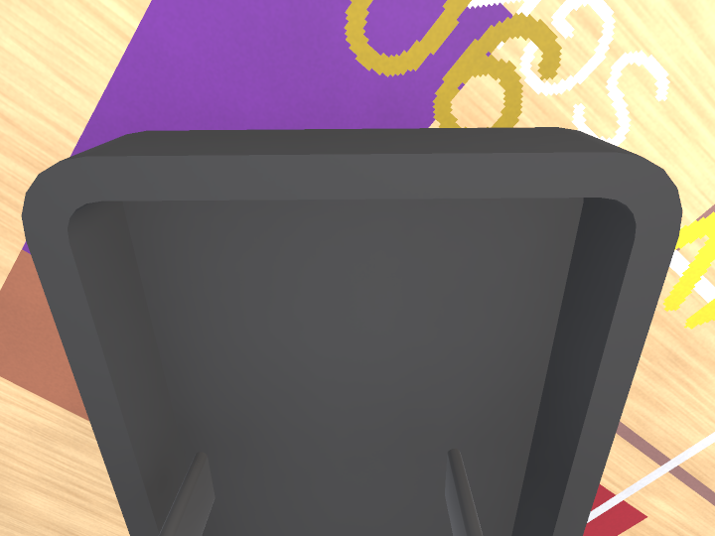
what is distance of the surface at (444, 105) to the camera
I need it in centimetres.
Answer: about 8.9 cm
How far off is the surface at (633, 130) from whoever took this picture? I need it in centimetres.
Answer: about 9.0 cm
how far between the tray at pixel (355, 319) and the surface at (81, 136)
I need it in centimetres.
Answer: about 6.8 cm
